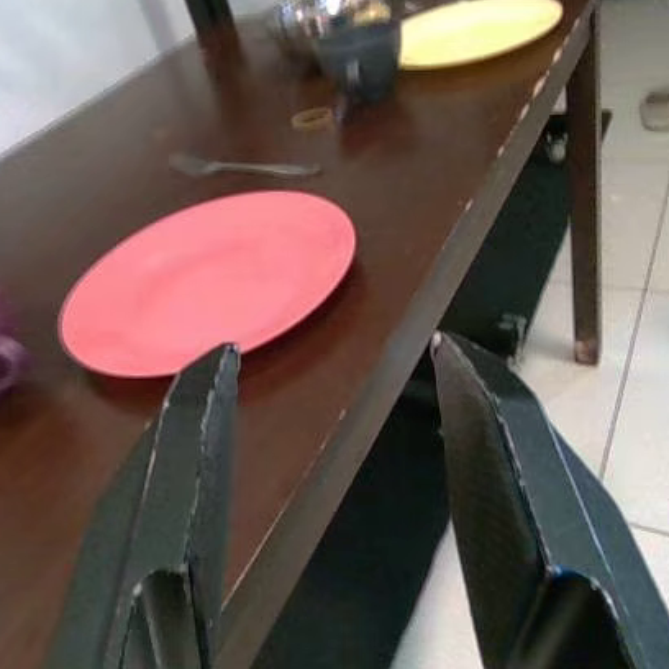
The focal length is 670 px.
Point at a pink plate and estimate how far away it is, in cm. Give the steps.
Location: (232, 268)
Opposite edges: (61, 326), (354, 238)
Apparent span = √((354 - 61)² + (326 - 238)²) = 306 px
True span ≈ 19.8 cm
Distance = focal length × true span / apparent span = 670 × 19.8 / 306 = 43.4 cm
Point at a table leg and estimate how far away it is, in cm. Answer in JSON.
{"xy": [581, 94], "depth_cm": 90.5}
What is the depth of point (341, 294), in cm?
40.5
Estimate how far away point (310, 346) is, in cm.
37.1
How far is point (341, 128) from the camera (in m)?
0.624
